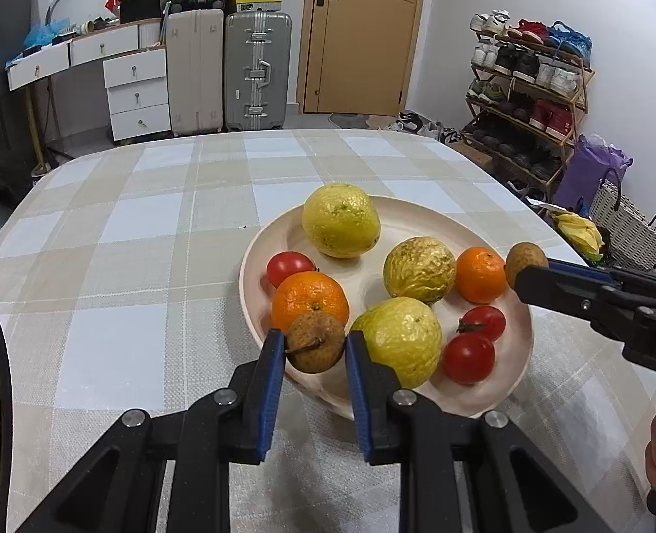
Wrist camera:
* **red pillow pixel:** Not in frame
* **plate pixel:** (422, 216)
